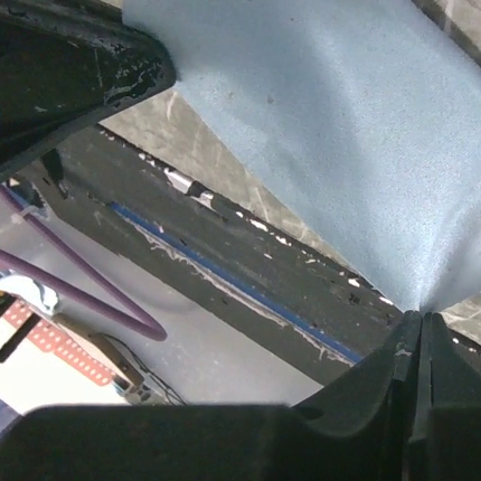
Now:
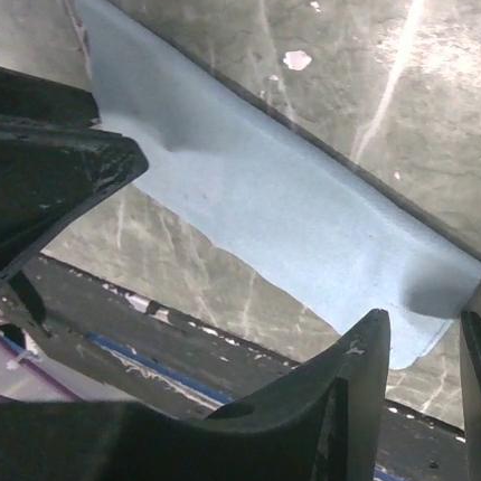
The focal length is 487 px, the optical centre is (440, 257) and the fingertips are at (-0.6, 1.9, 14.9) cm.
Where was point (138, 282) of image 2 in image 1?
[182, 158]
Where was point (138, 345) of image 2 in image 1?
[167, 223]
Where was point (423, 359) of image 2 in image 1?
out of view
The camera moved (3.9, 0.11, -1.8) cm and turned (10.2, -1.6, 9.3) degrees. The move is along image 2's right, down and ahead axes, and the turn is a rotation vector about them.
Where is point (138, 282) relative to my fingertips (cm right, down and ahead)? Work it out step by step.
Match in image 1: (182, 158)
Lens distortion: small
Corrected for the turn = (182, 158) rotated by (-10.2, 1.6, -9.3) degrees = (197, 287)
Disparity in x = 197 - 138 = 59 px
Pixels from centre = 197 - 440 = -243 px
Depth = (focal length · move right - pixels from centre · move ahead) / disparity = (487 · 3.9 - (-243) · (-1.8)) / 59 = (1899.3 - 437.4) / 59 = 1461.9 / 59 = 24.8 cm
Right of the camera ≈ -15.6 cm
Down from the camera ≈ 1.3 cm
From the fingertips = (right, down, depth) - fingertips = (-15.6, 1.3, 24.8) - (-0.6, 1.9, 14.9) = (-15.0, -0.6, 9.9) cm
Between the fingers? no
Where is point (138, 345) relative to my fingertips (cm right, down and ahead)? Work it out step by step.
Match in image 1: (167, 223)
Lens distortion: small
Corrected for the turn = (167, 223) rotated by (-10.2, 1.6, -9.3) degrees = (187, 353)
Disparity in x = 187 - 138 = 49 px
Pixels from centre = 187 - 440 = -253 px
Depth = (focal length · move right - pixels from centre · move ahead) / disparity = (487 · 3.9 - (-253) · (-1.8)) / 49 = (1899.3 - 455.4) / 49 = 1443.9 / 49 = 29.5 cm
Right of the camera ≈ -18.6 cm
Down from the camera ≈ 5.4 cm
From the fingertips = (right, down, depth) - fingertips = (-18.6, 5.4, 29.5) - (-0.6, 1.9, 14.9) = (-18.0, 3.5, 14.6) cm
Between the fingers? no
